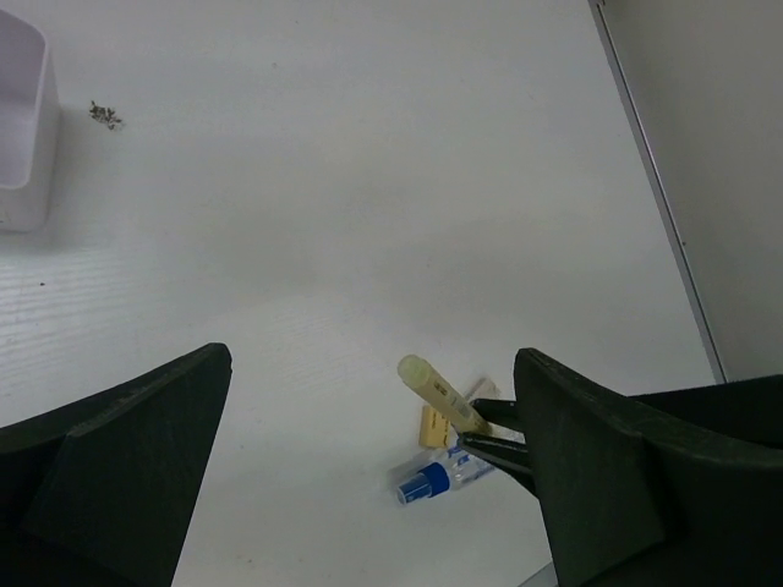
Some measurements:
Was the camera aimed too far right to have the white compartment box at (20, 104) centred?
yes
Moving the white compartment box at (20, 104) away from the photo's centre by pushing: which side is the pusher on, left or right?
right
